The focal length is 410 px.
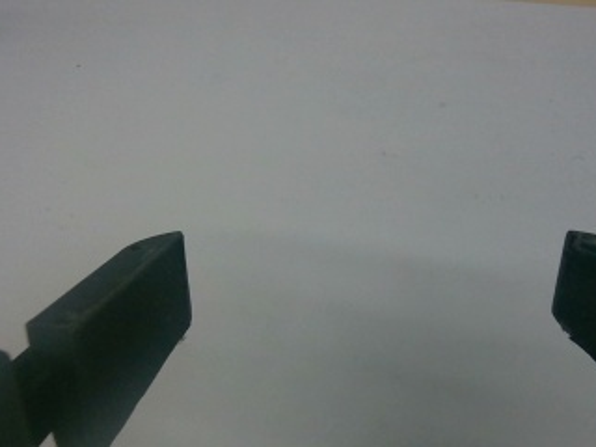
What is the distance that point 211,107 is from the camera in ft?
0.831

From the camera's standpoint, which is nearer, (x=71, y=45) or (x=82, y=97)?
(x=82, y=97)

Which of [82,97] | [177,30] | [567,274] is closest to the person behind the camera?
[567,274]

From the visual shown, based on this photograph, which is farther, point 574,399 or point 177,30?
point 177,30

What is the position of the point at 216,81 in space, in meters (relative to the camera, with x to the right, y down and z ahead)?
(-0.052, -0.093, 0.269)

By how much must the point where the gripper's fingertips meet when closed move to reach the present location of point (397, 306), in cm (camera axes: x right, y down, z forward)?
(2.3, 2.8, 5.2)

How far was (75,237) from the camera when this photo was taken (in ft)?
0.685

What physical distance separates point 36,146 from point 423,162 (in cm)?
22.7

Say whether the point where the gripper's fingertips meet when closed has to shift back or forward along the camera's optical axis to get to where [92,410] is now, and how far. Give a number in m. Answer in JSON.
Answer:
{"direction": "back", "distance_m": 0.047}

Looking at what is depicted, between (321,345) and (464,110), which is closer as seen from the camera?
(321,345)

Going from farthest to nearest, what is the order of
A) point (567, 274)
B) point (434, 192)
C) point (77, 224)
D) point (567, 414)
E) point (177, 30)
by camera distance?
point (177, 30)
point (77, 224)
point (434, 192)
point (567, 414)
point (567, 274)

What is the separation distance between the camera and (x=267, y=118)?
0.241m

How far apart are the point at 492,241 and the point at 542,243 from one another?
0.022 metres

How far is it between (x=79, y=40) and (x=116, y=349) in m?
0.330

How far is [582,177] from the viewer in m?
0.186

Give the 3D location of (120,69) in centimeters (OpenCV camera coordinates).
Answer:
(-12.2, -10.7, 29.1)

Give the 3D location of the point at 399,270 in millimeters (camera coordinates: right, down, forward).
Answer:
(44, 21, 172)

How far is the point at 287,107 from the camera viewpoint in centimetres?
24.4

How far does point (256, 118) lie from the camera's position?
0.794ft

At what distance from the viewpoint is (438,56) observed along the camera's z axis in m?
0.254

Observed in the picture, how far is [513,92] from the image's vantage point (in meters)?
0.226

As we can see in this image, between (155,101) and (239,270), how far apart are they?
5.62 inches

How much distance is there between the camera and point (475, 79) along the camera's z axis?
237 mm

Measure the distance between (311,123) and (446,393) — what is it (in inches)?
6.15

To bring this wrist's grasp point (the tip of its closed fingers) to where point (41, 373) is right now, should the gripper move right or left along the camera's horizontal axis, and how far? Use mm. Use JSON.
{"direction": "left", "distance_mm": 55}

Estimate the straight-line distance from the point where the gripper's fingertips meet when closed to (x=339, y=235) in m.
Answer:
0.076

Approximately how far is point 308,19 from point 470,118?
15.0 centimetres
